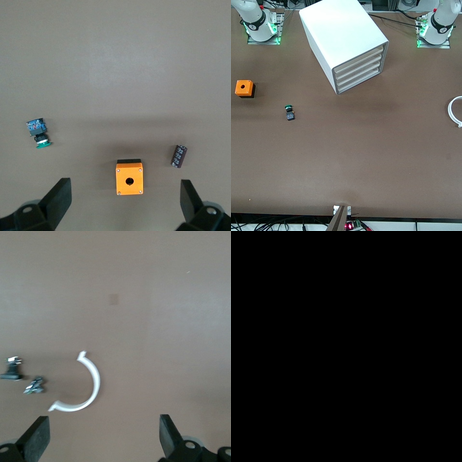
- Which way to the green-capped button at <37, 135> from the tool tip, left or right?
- left
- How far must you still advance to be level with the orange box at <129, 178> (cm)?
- 33.0 centimeters
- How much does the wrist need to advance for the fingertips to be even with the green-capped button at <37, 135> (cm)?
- 34.0 centimeters
